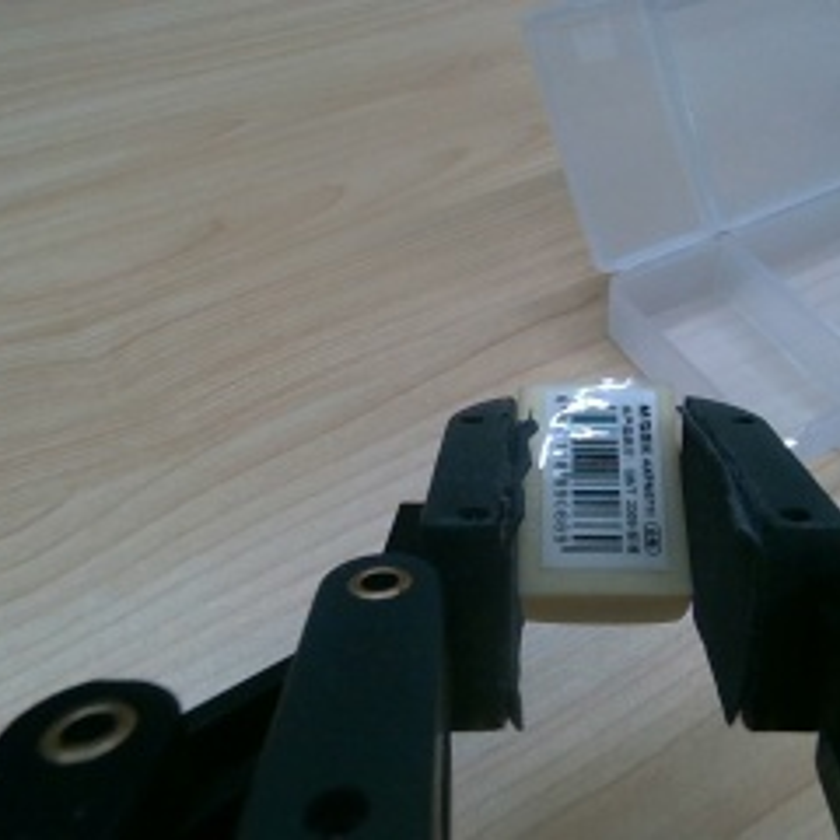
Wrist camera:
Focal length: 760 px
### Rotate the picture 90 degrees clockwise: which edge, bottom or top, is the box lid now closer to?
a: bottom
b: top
a

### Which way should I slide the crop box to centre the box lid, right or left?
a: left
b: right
b

